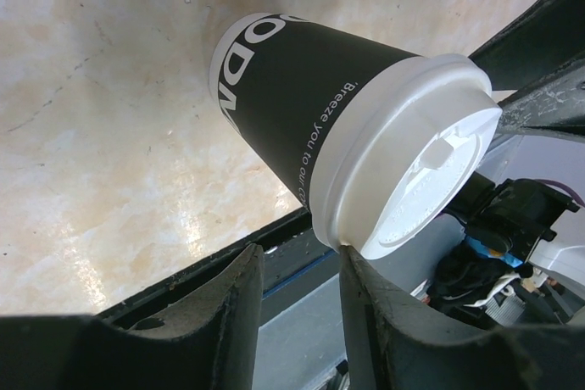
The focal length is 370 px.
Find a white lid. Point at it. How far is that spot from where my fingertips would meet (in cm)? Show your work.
Where the fingertips would meet: at (300, 251), depth ≈ 14.9 cm
White lid: at (405, 169), depth ≈ 11.5 cm
Ahead = object depth - fingertip depth = 11.5 - 14.9 = -3.4 cm
Right of the fingertips ≈ 3.3 cm
Down from the fingertips ≈ -3.0 cm
Distance = √(ahead² + right² + down²) = √((-3.4)² + 3.3² + (-3.0)²) = 5.6 cm
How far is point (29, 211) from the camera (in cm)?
16.9
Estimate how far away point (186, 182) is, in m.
0.222
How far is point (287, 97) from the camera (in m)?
0.143
